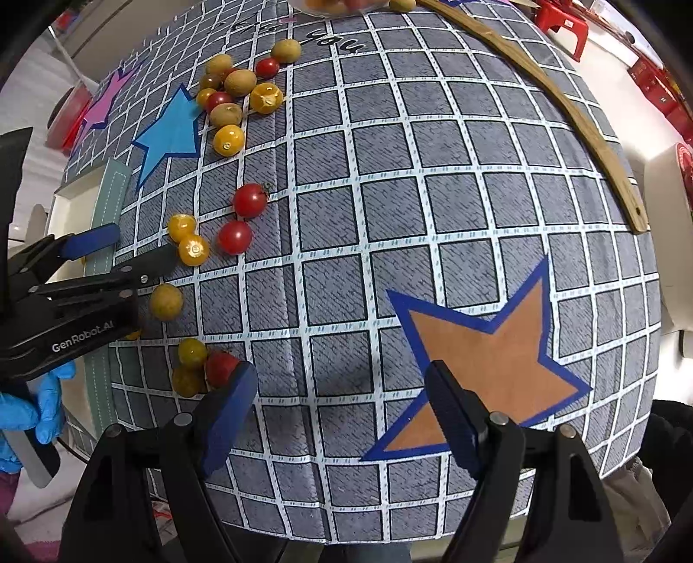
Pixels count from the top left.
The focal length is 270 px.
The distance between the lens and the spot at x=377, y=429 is 6 inches.
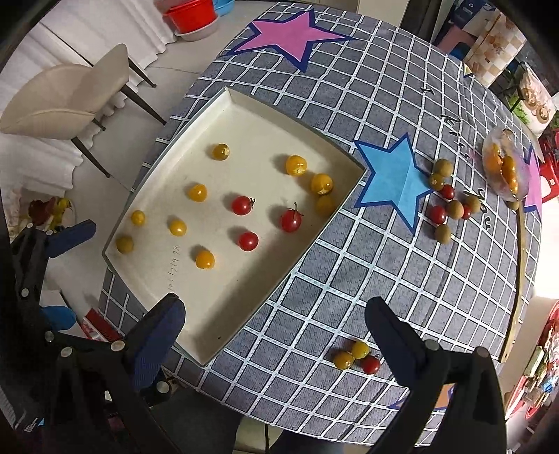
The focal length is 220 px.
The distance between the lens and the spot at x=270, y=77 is 10 inches.
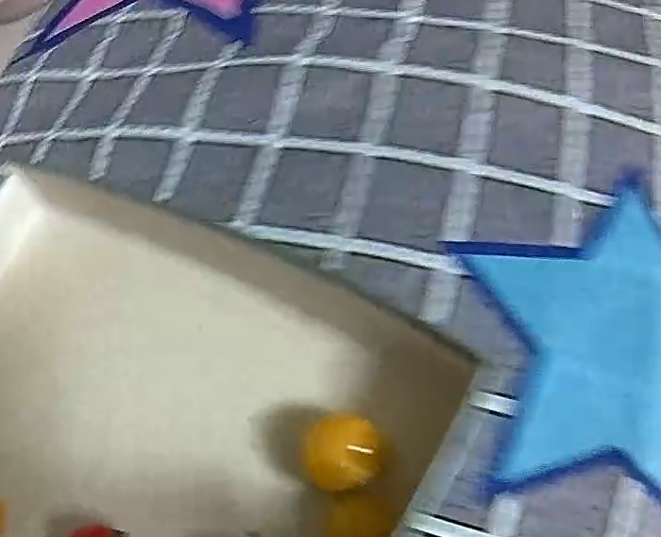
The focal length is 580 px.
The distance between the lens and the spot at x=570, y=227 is 8 inches.
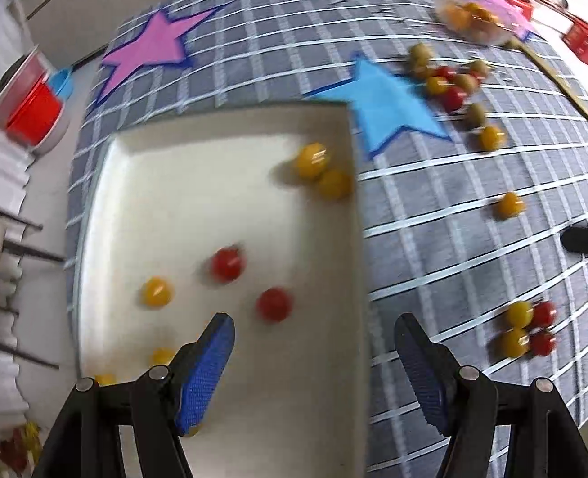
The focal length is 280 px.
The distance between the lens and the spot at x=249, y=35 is 10 inches.
